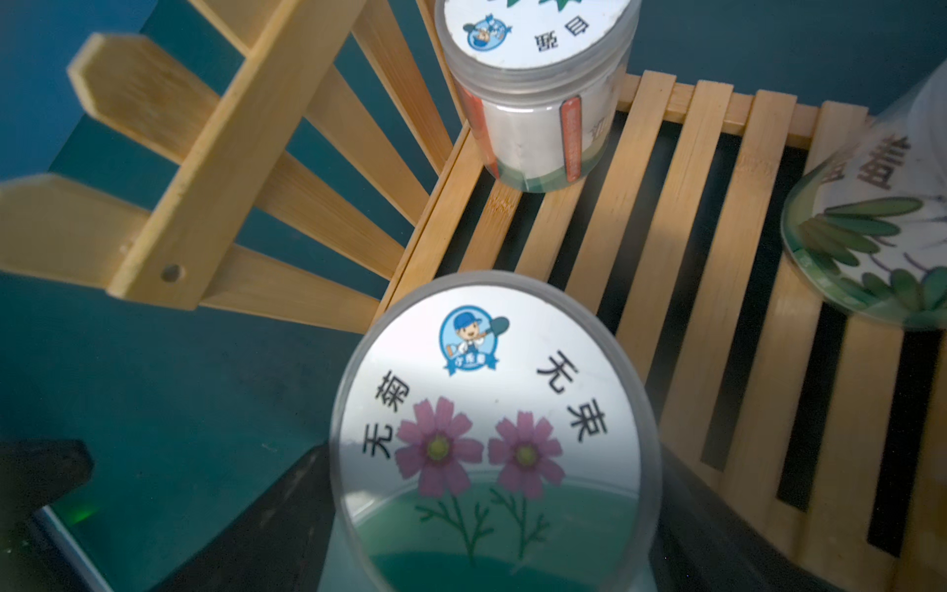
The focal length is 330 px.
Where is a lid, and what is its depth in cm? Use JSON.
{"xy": [497, 463], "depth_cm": 7.8}
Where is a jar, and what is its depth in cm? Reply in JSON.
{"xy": [537, 56], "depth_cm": 12.5}
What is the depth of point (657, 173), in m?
0.20
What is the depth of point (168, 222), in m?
0.09
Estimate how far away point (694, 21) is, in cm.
23.2
